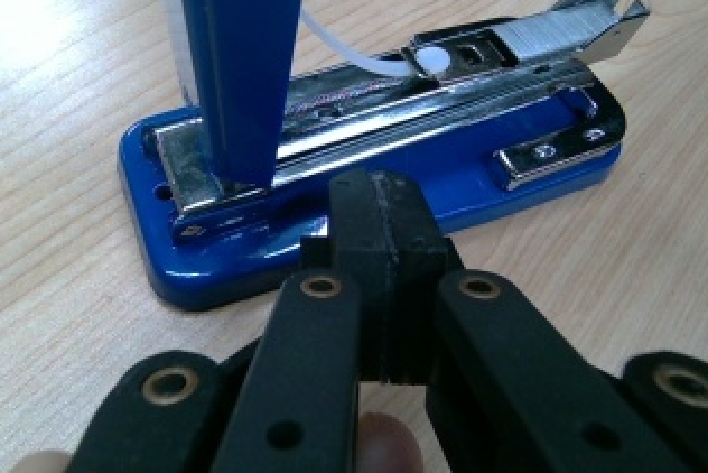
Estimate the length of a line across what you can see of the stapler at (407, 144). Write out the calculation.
Actual size ≈ 11.5 cm
Opposite edges: (174, 112), (607, 172)
Size in pixels = √((607 − 174)² + (172 − 112)²) = 437 px
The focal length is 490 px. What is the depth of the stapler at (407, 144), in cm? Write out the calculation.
Distance from the camera = focal length × actual size ÷ size in pixels = 490 × 11.5 ÷ 437 = 12.9 cm
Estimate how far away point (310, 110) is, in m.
0.109
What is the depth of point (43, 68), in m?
0.139
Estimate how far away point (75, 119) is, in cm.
13.1
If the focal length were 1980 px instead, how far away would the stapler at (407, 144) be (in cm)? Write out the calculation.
Distance from the camera = focal length × actual size ÷ size in pixels = 1980 × 11.5 ÷ 437 = 52.1 cm
